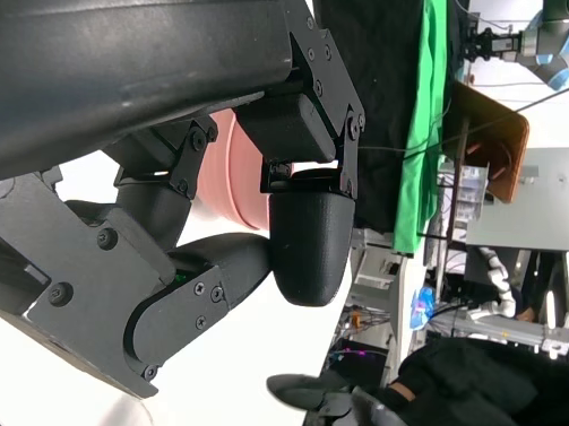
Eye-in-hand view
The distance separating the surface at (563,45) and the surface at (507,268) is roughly 64 in.
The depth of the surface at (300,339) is 27 in.
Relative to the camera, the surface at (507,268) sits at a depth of 103 in.
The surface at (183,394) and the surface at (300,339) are 12 in apart.
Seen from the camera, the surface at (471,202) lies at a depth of 44 in.
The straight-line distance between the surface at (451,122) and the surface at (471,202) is 11 in.
